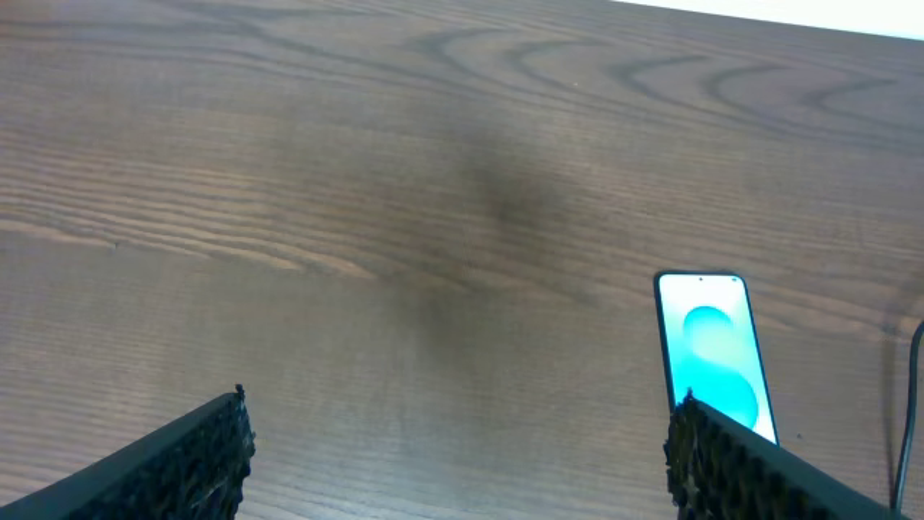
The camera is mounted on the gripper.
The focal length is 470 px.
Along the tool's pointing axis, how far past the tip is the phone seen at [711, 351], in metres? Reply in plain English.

The forward offset of the phone seen at [711, 351] from the gripper's fingertips along the gripper's pointing direction is 0.226 metres.

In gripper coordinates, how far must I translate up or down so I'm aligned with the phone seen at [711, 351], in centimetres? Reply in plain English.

The gripper's vertical error to the phone seen at [711, 351], expressed in its own frame, is 15.3 centimetres down.

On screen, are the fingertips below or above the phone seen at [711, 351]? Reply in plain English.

The fingertips appear below the phone seen at [711, 351] in the 2D image.

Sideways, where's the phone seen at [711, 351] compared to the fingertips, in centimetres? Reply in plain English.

The off-center distance of the phone seen at [711, 351] from the gripper centerline is 19.2 centimetres right.

